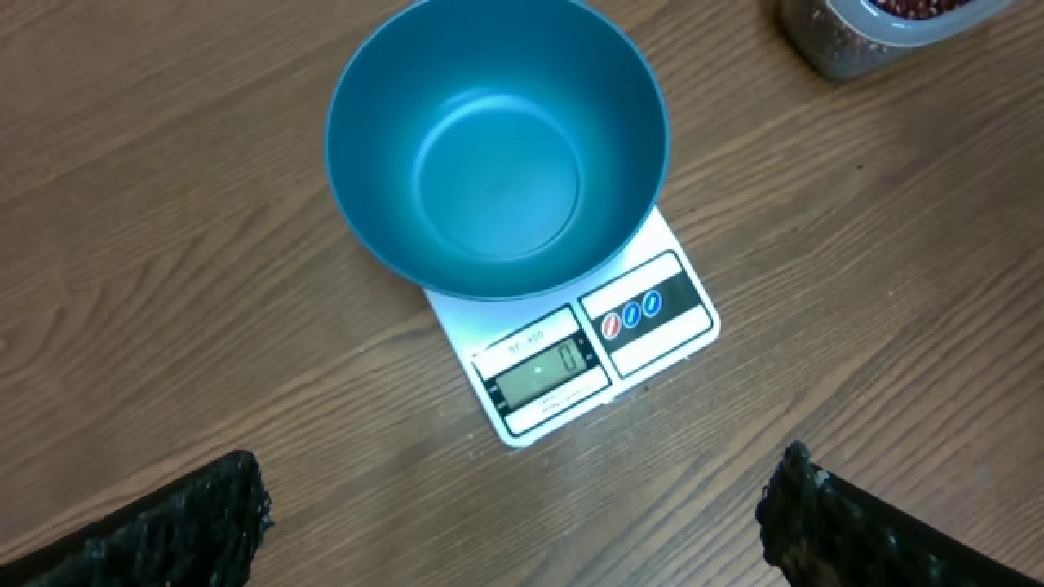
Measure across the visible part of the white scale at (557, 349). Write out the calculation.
Physical size ≈ 15.2 cm
Edge pixels: (467, 372), (689, 261)
Size in pixels = √((689 - 467)² + (372 - 261)²) = 248 px
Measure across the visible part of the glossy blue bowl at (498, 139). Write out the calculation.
Physical size ≈ 16.7 cm
Edge pixels: (327, 150), (667, 150)
Size in pixels = 667 - 327 = 340 px
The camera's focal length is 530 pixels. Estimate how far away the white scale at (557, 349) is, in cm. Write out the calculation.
Distance = focal length × physical size / size in pixels = 530 × 15.2 / 248 = 32.5 cm
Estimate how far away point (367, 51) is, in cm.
26.9
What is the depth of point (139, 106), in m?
0.374
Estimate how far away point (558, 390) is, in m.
0.315
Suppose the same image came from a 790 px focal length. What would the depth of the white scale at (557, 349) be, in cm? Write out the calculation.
Distance = focal length × physical size / size in pixels = 790 × 15.2 / 248 = 48.4 cm
